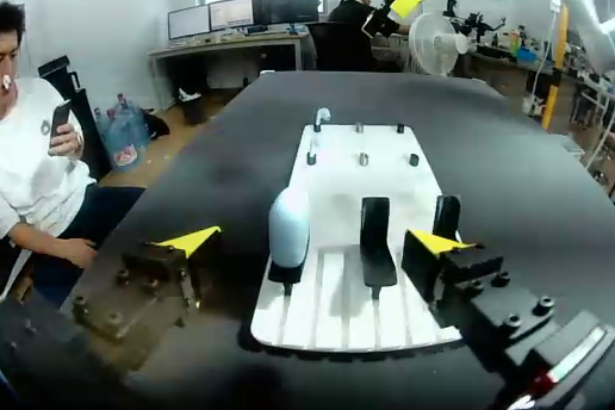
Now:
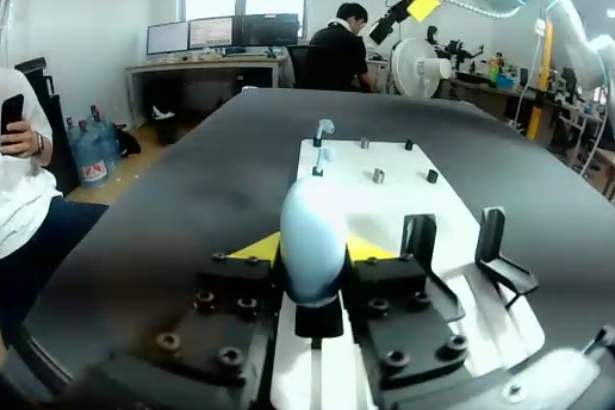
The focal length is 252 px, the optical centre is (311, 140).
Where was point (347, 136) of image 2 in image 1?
[345, 120]
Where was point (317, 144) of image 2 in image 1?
[317, 130]
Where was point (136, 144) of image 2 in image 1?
[165, 126]
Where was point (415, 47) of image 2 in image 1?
[431, 22]
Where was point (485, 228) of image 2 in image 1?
[440, 210]
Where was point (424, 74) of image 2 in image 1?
[442, 49]
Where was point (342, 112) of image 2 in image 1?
[349, 95]
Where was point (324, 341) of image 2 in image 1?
[293, 290]
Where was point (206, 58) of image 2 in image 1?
[229, 39]
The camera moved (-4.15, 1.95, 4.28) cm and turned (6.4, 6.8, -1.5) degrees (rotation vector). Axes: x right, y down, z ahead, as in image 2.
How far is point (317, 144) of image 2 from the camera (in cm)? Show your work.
Match in image 1: (317, 130)
Lens distortion: small
With the camera's turn undone = (317, 130) rotated by (-6.4, -6.8, 1.5) degrees = (287, 158)
Disparity in x = 287 - 317 = -30 px
Pixels from centre = 287 - 311 = -24 px
Depth = (focal length * move right - pixels from centre * move ahead) / disparity = (252 * (-4.15) - (-24) * 4.28) / (-30) = (-1045.8 - (-102.72)) / (-30) = -943.08 / (-30) = 31.4 cm
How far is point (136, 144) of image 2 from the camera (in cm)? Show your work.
Match in image 1: (165, 126)
Lens distortion: too large to triangulate
Depth: about 181.9 cm
